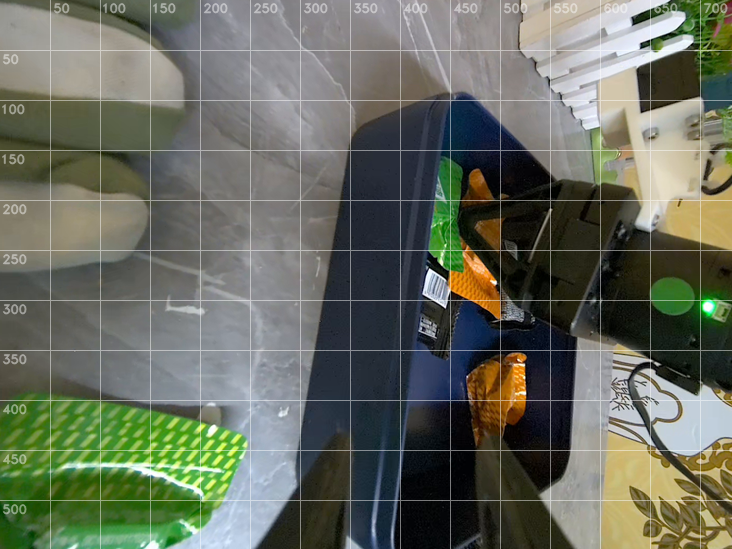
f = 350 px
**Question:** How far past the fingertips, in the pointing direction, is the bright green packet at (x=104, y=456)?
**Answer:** 8mm

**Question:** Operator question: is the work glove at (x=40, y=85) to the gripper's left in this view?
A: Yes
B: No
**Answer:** A: Yes

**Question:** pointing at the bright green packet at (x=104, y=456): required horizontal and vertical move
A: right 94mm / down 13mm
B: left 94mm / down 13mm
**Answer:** B: left 94mm / down 13mm

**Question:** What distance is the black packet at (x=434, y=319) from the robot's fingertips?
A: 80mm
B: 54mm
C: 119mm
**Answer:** C: 119mm

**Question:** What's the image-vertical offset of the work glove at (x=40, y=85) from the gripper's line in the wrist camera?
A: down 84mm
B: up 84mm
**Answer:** B: up 84mm

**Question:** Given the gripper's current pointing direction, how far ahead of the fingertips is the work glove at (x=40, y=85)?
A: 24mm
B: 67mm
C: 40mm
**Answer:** C: 40mm

